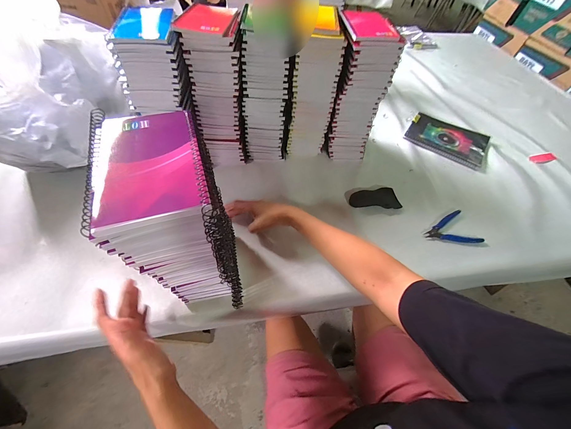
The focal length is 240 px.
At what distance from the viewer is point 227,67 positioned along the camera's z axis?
1.396 ft

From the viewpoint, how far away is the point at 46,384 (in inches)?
36.20

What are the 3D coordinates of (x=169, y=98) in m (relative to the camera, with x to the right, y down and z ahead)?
(-0.202, -0.202, 0.419)

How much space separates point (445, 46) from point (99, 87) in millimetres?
1296

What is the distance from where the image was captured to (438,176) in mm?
606

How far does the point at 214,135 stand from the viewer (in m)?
0.540

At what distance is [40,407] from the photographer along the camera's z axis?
0.885 meters

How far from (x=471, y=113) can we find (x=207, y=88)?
0.811 m

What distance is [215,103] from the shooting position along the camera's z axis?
1.579ft

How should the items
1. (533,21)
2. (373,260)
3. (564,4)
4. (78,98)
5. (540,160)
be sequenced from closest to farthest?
(373,260)
(78,98)
(540,160)
(564,4)
(533,21)

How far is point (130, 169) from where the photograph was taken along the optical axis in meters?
0.181

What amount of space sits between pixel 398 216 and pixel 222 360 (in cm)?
91.6

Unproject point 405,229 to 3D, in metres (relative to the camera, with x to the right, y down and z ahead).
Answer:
(0.258, 0.031, 0.519)

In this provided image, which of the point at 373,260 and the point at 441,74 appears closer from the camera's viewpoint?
the point at 373,260

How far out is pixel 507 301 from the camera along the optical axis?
3.657 feet

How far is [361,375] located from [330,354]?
0.482m

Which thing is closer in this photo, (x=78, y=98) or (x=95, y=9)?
(x=78, y=98)

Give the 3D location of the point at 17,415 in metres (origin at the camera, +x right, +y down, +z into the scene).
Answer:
(-0.950, 0.712, 0.853)

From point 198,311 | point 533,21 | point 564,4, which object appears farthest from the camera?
point 533,21

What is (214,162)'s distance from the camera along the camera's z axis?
0.586 metres

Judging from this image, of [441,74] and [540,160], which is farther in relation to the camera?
[441,74]

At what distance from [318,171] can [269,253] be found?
0.268m

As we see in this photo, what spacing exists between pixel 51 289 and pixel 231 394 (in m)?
0.802
